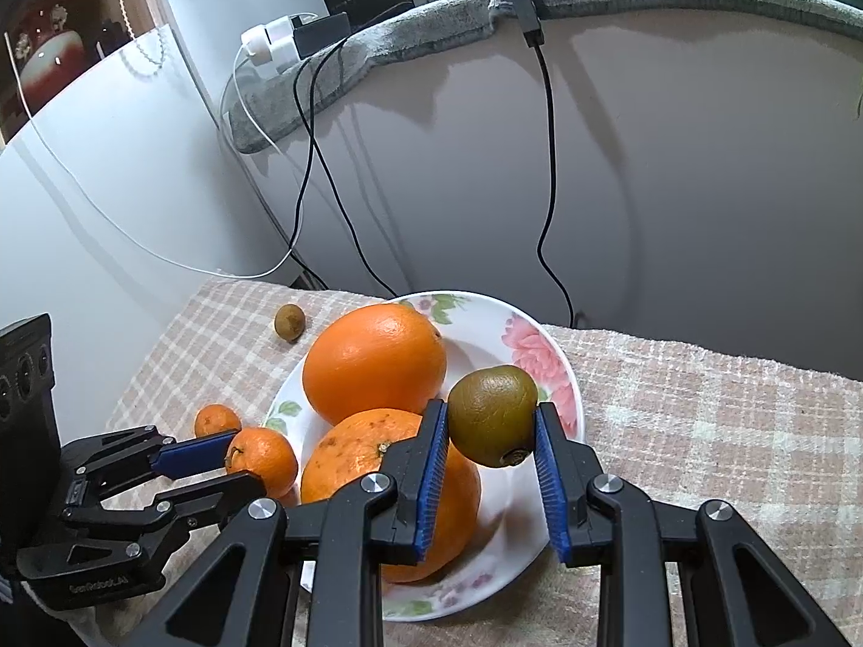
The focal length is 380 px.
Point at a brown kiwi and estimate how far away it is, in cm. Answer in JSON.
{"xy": [493, 417], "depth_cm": 10.9}
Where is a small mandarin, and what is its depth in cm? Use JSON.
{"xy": [264, 460], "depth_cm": 13.8}
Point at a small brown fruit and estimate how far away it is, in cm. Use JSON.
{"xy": [290, 321], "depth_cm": 27.7}
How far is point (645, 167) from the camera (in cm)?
26.4
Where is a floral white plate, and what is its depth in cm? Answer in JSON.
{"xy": [545, 347], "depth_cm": 17.9}
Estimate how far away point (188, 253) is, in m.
0.41
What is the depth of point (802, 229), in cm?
22.6
